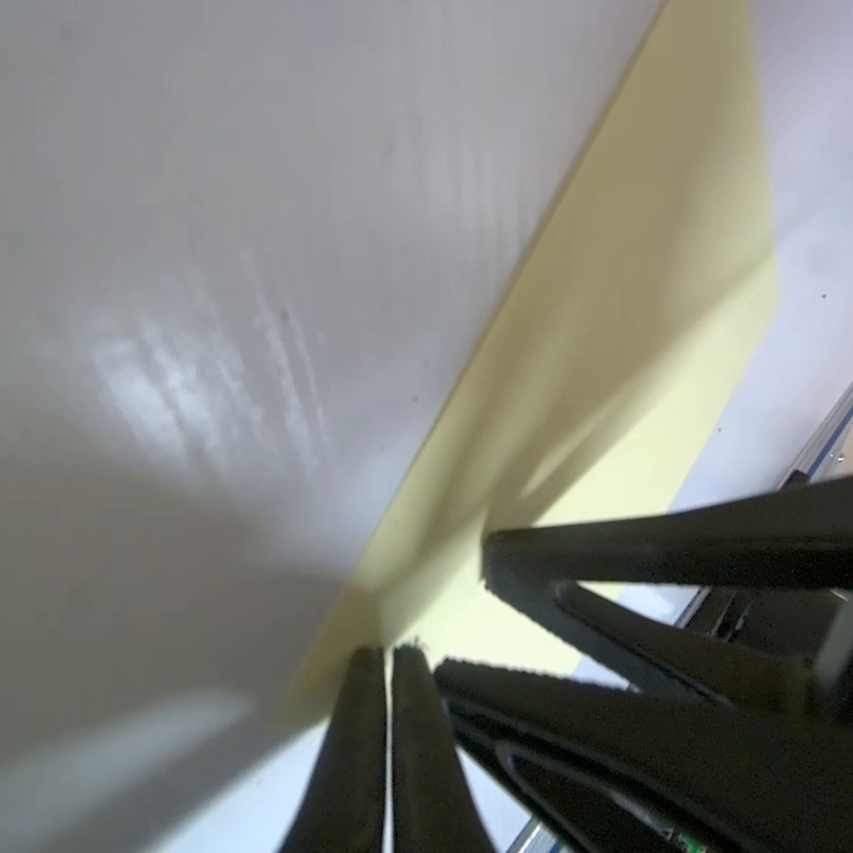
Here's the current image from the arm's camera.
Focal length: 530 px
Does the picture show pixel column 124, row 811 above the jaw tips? No.
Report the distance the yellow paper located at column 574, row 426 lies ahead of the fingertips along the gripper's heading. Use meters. 0.039 meters.
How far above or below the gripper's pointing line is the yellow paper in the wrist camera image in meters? Up by 0.024 meters.
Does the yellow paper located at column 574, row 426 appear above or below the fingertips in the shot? Above.
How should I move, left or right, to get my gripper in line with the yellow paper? Right.
